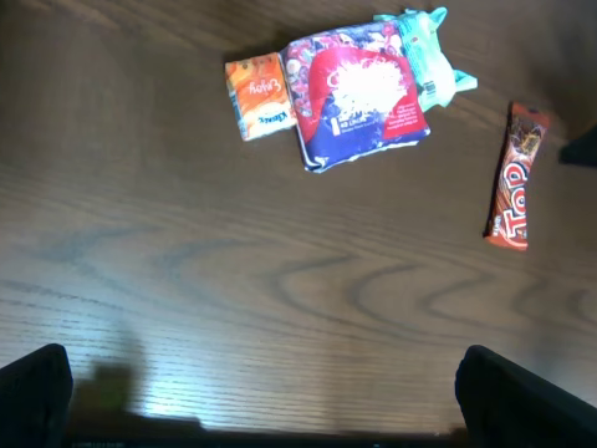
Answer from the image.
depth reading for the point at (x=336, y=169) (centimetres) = 45.1
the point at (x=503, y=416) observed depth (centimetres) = 8.2
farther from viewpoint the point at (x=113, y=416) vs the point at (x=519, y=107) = point at (x=519, y=107)
